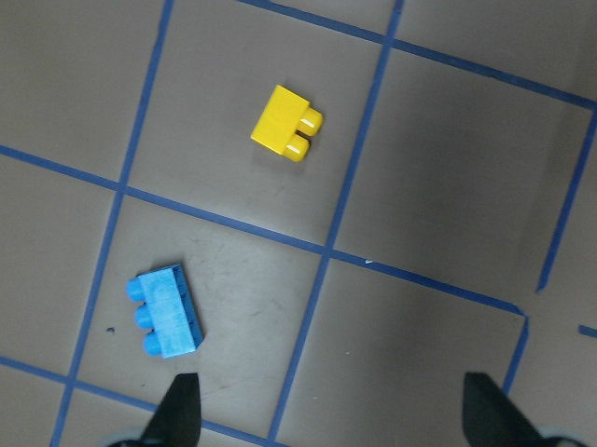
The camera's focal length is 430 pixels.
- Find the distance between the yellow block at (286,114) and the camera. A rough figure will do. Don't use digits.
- Forty-four centimetres.
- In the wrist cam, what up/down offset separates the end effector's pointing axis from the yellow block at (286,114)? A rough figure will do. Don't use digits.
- Up fourteen centimetres.
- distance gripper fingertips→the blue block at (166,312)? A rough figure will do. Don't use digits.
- Thirty-four centimetres.
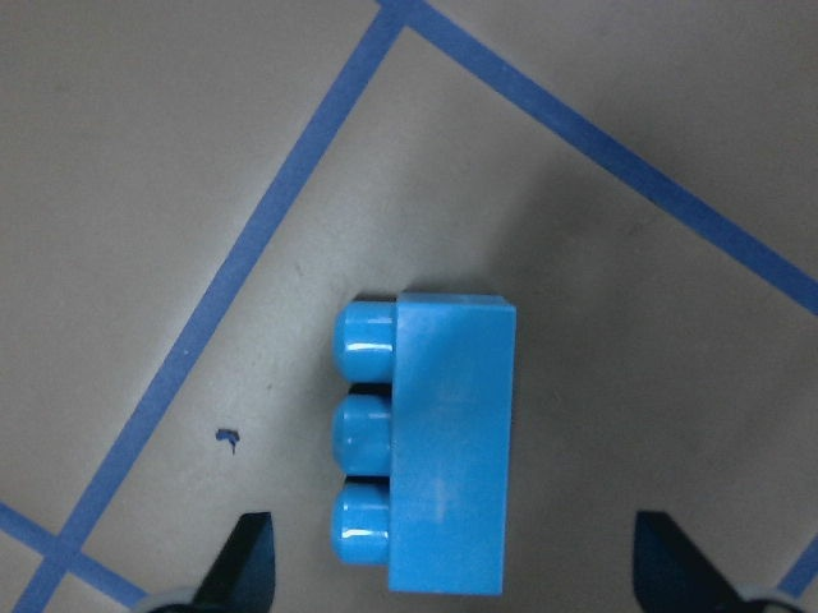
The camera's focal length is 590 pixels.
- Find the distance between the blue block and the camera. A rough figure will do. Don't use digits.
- Nineteen centimetres.
